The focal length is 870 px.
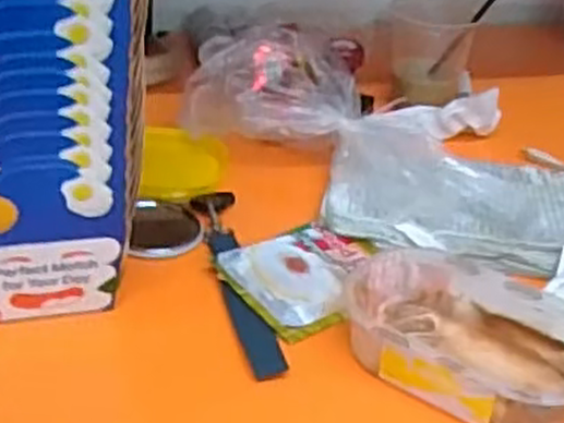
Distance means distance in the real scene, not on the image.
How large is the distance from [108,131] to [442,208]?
0.293m

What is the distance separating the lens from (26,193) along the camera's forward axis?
1.543 ft

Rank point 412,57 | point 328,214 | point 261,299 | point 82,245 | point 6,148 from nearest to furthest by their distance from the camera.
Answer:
1. point 6,148
2. point 82,245
3. point 261,299
4. point 328,214
5. point 412,57

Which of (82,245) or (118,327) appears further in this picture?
(118,327)

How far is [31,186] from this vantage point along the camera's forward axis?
469 mm

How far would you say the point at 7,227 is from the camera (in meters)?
0.474

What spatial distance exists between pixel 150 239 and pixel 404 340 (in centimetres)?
21.9

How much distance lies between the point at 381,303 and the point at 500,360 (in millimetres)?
80

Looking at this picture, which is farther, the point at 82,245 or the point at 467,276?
the point at 467,276

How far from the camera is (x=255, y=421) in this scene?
0.591 metres

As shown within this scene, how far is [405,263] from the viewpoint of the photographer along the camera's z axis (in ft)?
1.854

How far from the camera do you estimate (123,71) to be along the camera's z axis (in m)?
0.449

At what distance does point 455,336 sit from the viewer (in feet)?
1.832

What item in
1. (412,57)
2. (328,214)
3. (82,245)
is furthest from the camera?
(412,57)

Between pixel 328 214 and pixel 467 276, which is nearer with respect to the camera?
pixel 467 276

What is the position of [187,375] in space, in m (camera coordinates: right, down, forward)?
(-0.064, 0.112, 0.582)

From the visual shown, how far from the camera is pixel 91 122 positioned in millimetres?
461

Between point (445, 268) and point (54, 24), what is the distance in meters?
0.291

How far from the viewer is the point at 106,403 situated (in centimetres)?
56.9

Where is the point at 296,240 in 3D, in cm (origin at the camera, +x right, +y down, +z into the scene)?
(1.0, 2.0, 60.8)

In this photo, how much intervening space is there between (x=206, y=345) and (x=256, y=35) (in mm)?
298

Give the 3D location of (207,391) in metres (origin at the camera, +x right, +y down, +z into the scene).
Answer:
(-0.051, 0.123, 0.587)

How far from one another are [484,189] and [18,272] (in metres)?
0.371
